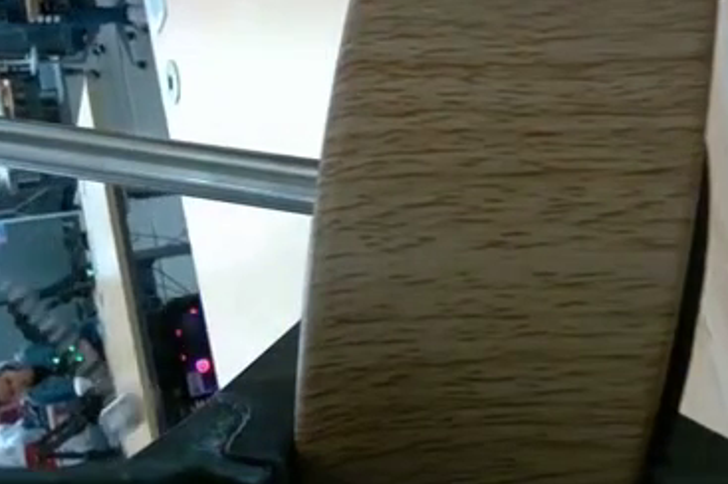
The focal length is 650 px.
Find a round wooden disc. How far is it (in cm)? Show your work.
Location: (512, 157)
Endpoints: (320, 197), (688, 236)
Size in pixels = sqrt((688 - 320)**2 + (236 - 197)**2) = 370 px
Real size ~ 3.5 cm
Distance = focal length * real size / size in pixels = 650 * 3.5 / 370 = 6.1 cm
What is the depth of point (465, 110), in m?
0.06
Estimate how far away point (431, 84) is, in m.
0.06
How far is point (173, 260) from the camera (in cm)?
321.6
